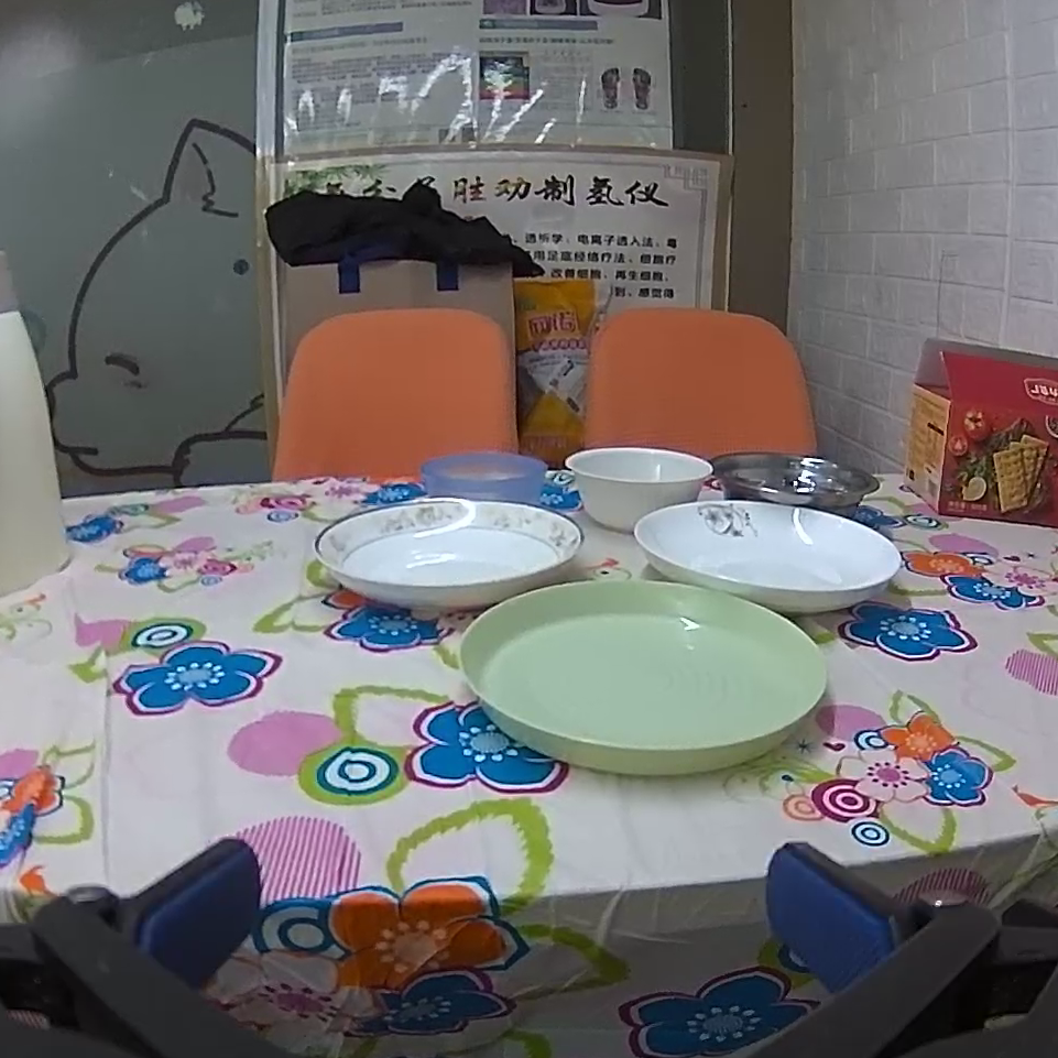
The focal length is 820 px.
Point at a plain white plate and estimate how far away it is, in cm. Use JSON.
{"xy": [771, 553], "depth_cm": 58.1}
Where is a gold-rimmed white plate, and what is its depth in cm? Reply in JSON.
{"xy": [451, 553], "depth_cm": 57.2}
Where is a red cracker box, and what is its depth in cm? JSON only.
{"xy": [1029, 437], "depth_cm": 65.3}
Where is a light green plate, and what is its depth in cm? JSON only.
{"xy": [650, 674], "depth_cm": 42.4}
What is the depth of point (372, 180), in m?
1.44
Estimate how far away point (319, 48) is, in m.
1.29
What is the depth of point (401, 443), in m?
1.17
